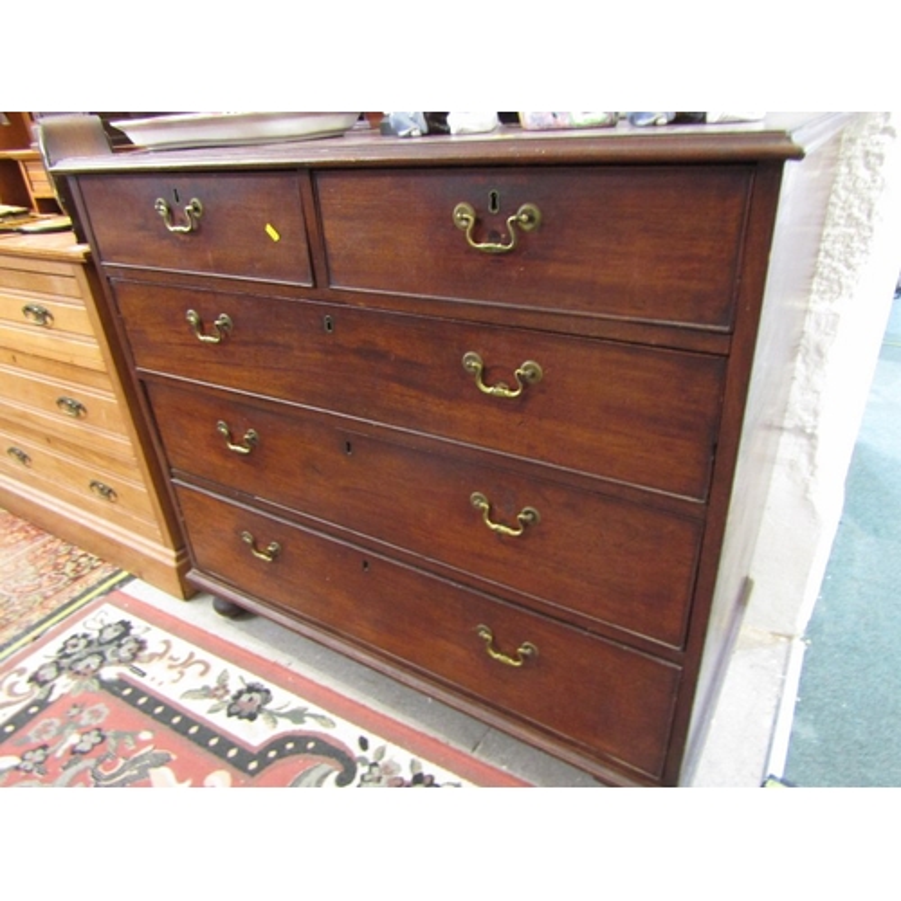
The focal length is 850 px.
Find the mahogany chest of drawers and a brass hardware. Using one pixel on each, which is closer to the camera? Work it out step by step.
Mahogany chest of drawers: at (476, 404), depth ~ 110.1 cm
Brass hardware: at (512, 222), depth ~ 96.3 cm
Comparison: 96.3 < 110.1
Closer to the camera: brass hardware
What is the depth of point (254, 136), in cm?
123.5
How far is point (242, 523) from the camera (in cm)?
154.8
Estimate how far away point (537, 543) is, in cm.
114.4
